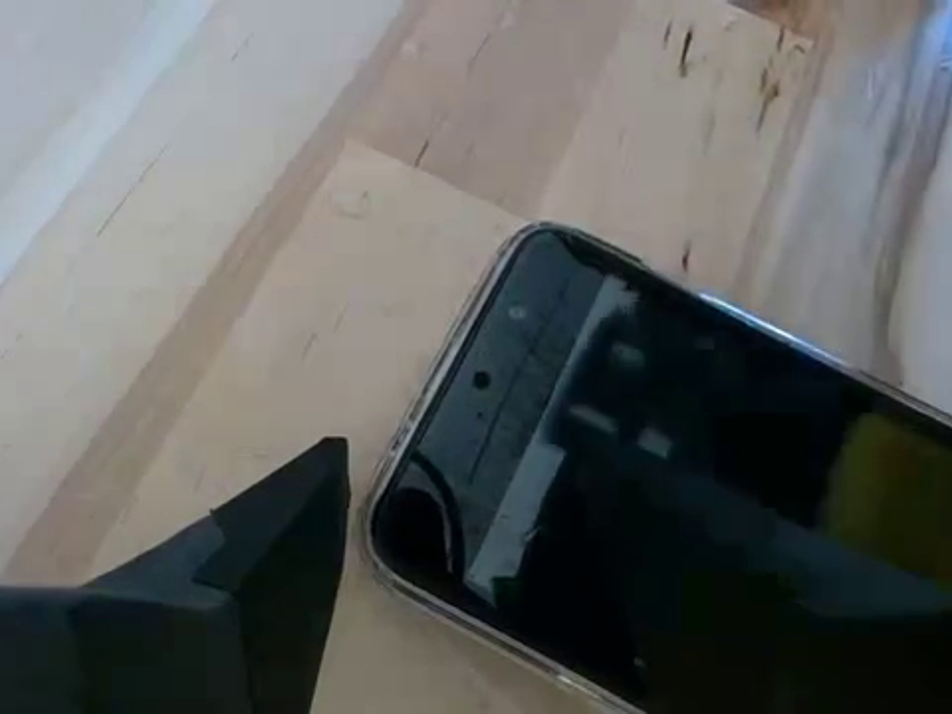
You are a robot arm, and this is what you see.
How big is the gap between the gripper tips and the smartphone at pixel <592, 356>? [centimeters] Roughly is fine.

3cm

